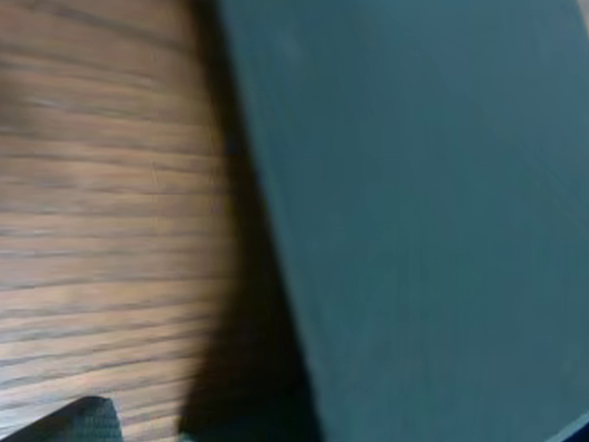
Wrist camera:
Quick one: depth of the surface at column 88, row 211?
Approximately 156 mm.
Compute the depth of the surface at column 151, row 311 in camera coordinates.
Approximately 171 mm.
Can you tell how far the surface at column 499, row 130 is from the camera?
Approximately 197 mm.
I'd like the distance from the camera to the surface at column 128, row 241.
Approximately 164 mm.
